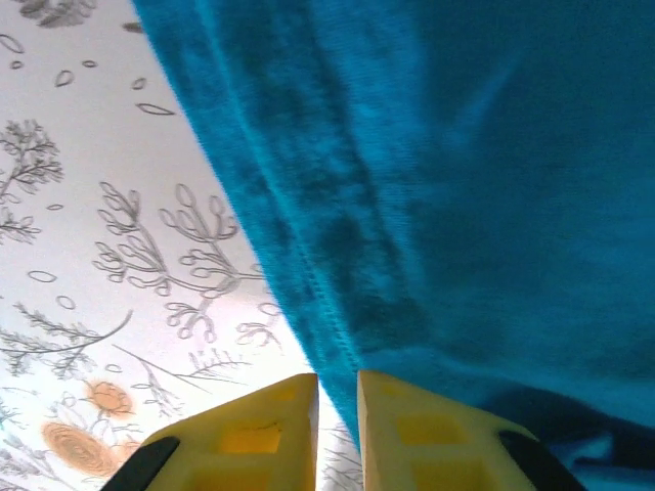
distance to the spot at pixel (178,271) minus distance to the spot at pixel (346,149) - 0.031 m
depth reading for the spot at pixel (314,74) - 0.077 m
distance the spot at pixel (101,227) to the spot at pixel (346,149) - 0.077 m
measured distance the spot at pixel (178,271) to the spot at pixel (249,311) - 0.023 m
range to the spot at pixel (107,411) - 0.163 m
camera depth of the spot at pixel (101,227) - 0.113 m
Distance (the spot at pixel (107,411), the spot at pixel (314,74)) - 0.161 m
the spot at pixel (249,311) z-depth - 0.114 m
